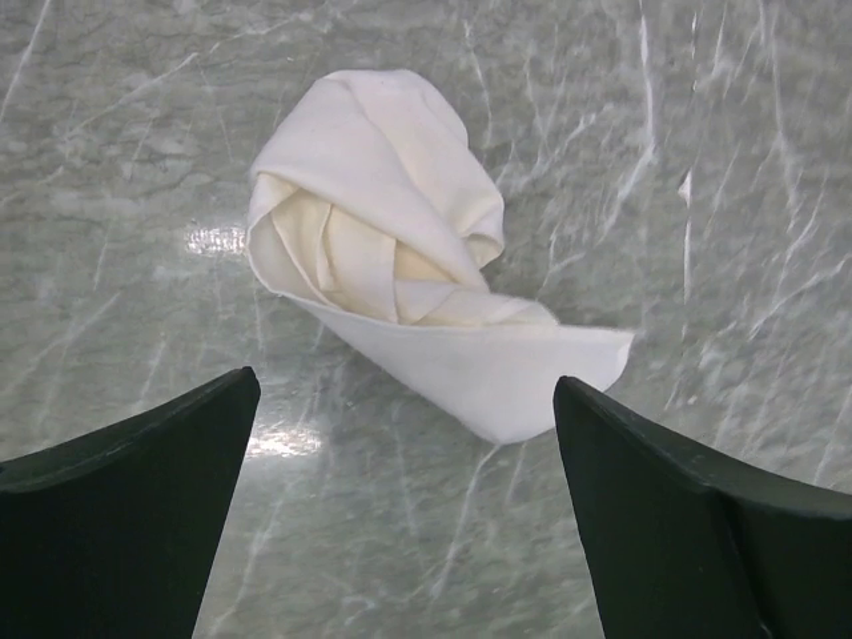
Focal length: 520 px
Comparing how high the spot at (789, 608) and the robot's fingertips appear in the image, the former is lower.
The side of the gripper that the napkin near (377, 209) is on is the left.
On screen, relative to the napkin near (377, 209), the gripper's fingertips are lower.
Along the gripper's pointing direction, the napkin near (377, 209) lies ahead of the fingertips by 6 in.
